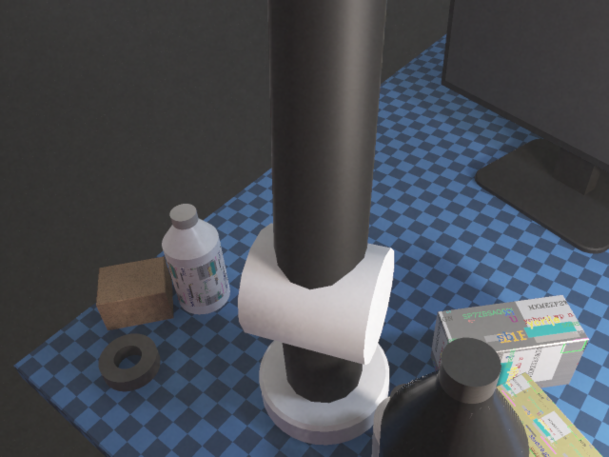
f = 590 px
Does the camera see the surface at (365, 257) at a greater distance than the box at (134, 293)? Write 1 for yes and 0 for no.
0
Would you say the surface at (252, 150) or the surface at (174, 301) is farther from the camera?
The surface at (252, 150)
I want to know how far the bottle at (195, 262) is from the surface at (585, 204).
About 55.2 centimetres
